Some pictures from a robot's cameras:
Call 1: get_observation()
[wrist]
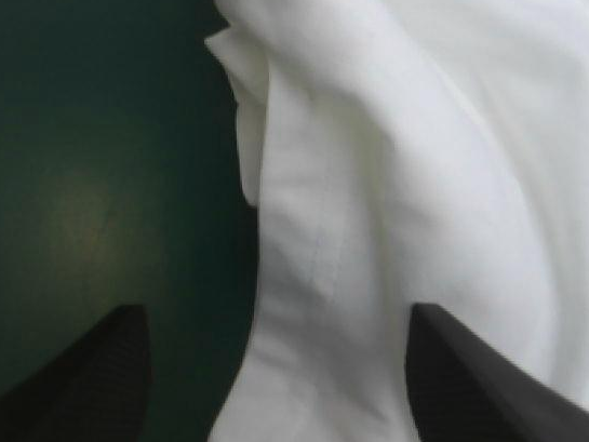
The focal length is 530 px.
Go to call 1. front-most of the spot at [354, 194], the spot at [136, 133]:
the spot at [354, 194]
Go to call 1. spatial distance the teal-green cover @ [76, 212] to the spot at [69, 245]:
0.4in
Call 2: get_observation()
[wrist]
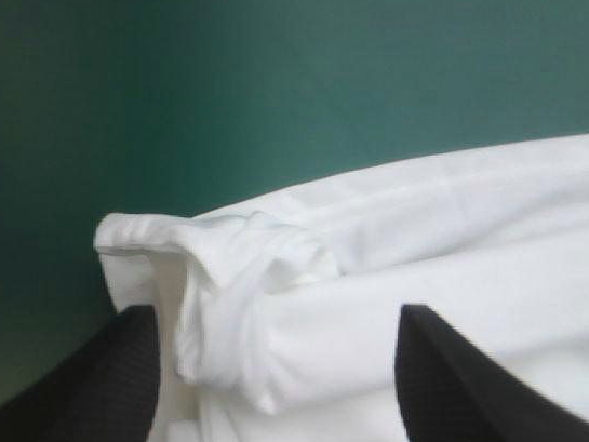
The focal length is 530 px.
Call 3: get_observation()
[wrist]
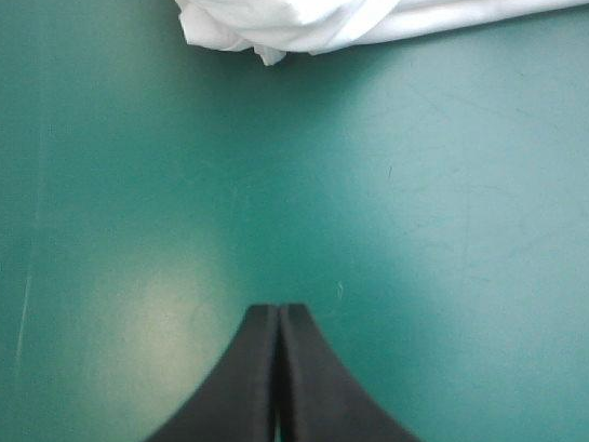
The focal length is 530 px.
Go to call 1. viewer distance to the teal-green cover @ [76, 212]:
6.5in
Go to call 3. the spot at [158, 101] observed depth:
12.5in
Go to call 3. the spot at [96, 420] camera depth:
11.8in
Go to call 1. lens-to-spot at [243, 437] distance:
6.3in
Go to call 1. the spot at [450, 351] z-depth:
3.8in
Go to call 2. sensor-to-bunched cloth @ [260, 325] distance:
8.7in
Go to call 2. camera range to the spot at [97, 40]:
10.5in
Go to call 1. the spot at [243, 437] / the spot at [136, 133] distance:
3.8in
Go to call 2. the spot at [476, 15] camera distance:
11.1in
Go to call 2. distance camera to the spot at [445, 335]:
4.0in
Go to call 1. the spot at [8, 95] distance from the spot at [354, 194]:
4.4in
